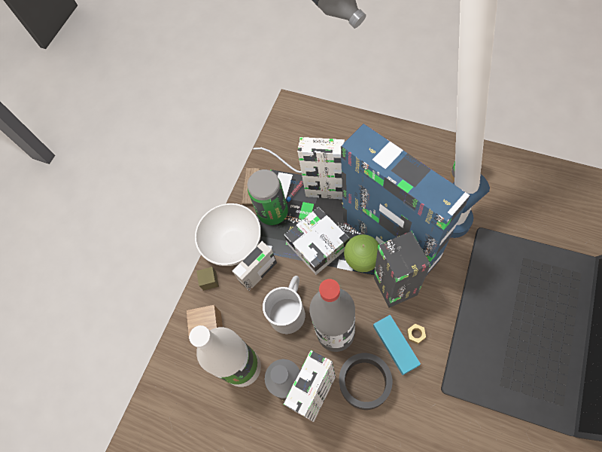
So how far away from us is the box at (311, 386) in this picture? Reply in plain English.
=> 0.767 meters, roughly.
Compared to the jar at (267, 196), how much farther from the lens is the spot at (94, 121)? Reply in plain English.
=> Approximately 1.148 meters.
Checking: how far is the box at (311, 386) from the jar at (267, 196)? Reply in plain English.
=> It's about 0.381 meters.
Identify the one closer to the camera: the spot at (10, 351) or the laptop at (530, 334). Reply in plain English.
=> The laptop at (530, 334) is closest.
Estimate depth: the spot at (229, 323). Reply in plain English.
=> Depth: 1.014 meters.
